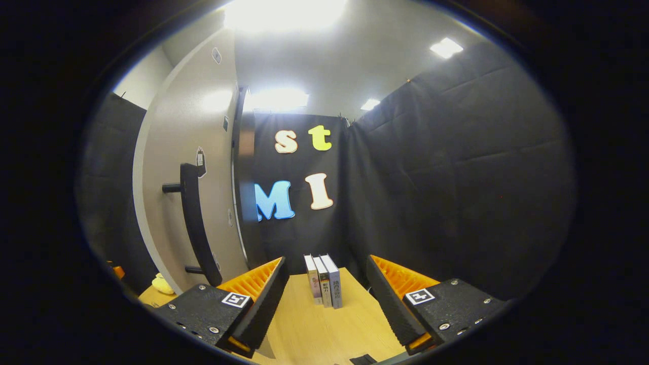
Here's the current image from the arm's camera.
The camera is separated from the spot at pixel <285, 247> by 904 mm.
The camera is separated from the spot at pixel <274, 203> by 955 mm.
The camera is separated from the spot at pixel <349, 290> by 533 mm.
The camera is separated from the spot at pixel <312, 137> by 1198 mm.
